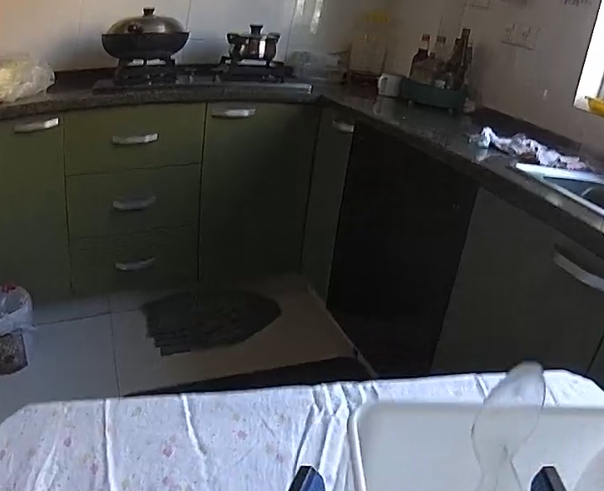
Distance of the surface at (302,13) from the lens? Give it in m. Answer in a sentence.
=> Its depth is about 2.13 m.
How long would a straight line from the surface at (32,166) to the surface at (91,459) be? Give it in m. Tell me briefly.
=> ~1.42 m
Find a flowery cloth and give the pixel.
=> (140,476)
